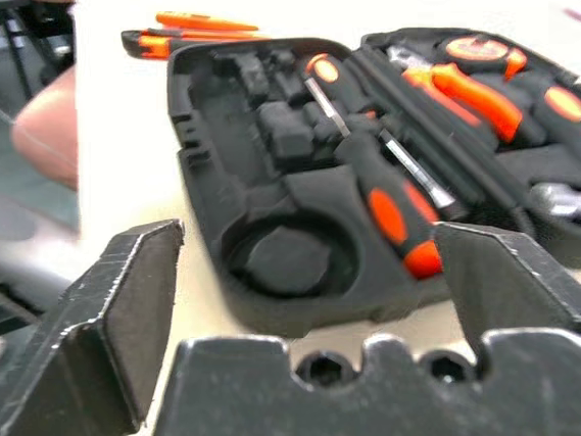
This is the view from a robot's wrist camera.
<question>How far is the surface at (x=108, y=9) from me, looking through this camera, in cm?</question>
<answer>43.9 centimetres.</answer>
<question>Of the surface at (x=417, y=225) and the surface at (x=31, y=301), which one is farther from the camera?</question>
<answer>The surface at (x=31, y=301).</answer>
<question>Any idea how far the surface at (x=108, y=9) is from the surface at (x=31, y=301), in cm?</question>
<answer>31.9 centimetres.</answer>
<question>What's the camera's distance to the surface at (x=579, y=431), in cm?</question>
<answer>4.1 centimetres.</answer>
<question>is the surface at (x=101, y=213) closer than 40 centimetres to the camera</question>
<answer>Yes.</answer>
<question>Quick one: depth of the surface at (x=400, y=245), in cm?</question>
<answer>17.2 centimetres.</answer>
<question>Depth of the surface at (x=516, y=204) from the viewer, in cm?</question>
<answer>18.0 centimetres.</answer>
